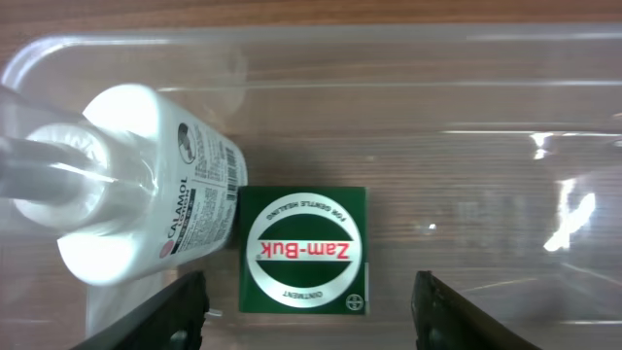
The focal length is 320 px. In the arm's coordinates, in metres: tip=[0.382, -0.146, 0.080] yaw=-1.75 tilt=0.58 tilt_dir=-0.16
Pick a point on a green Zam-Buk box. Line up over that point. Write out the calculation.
Green Zam-Buk box: at (303, 223)
Where the gripper would land: (311, 260)
Offset right in the image ≈ -0.003 m
Offset up in the image ≈ 0.018 m
Image right, in the arm's axes = (cos(yaw), sin(yaw)) = (cos(-1.75), sin(-1.75)) = (-0.178, -0.984)
Image up, in the arm's axes = (-sin(yaw), cos(yaw)) = (0.984, -0.178)
Move = offset right × image right + offset up × image up = -0.003 × (-0.178, -0.984) + 0.018 × (0.984, -0.178) = (0.018, 0.000) m
New position = tip + move = (0.382, -0.146) + (0.018, 0.000) = (0.400, -0.146) m
Length of the move = √(0.018² + 0.000²) = 0.018 m
Lined up to begin with (within 0.02 m)? 0.018 < 0.02, so yes
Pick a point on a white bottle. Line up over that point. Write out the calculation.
White bottle: at (132, 178)
Where the gripper would land: (311, 260)
Offset right in the image ≈ -0.045 m
Offset up in the image ≈ 0.030 m
Image right, in the arm's axes = (cos(yaw), sin(yaw)) = (cos(-1.75), sin(-1.75)) = (-0.178, -0.984)
Image up, in the arm's axes = (-sin(yaw), cos(yaw)) = (0.984, -0.178)
Move = offset right × image right + offset up × image up = -0.045 × (-0.178, -0.984) + 0.030 × (0.984, -0.178) = (0.038, 0.039) m
New position = tip + move = (0.382, -0.146) + (0.038, 0.039) = (0.420, -0.107) m
Length of the move = √(0.038² + 0.039²) = 0.054 m
Lined up to begin with (within 0.02 m)? 0.054 ≥ 0.02, so no
